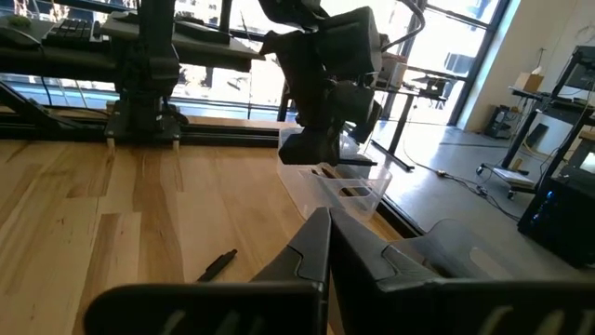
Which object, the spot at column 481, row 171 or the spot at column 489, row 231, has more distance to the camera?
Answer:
the spot at column 481, row 171
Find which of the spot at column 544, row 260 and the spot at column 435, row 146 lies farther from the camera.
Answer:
the spot at column 435, row 146
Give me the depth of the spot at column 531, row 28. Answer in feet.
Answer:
15.1 ft
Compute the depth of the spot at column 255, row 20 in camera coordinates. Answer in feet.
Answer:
10.4 ft
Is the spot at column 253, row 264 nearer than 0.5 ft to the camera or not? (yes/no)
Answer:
no
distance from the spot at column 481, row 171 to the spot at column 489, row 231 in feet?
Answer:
4.5 ft
